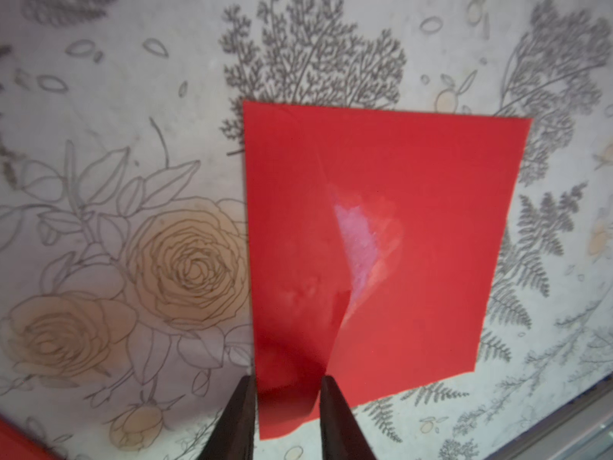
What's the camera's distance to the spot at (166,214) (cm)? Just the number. 7.1
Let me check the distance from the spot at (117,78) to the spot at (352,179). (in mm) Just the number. 68
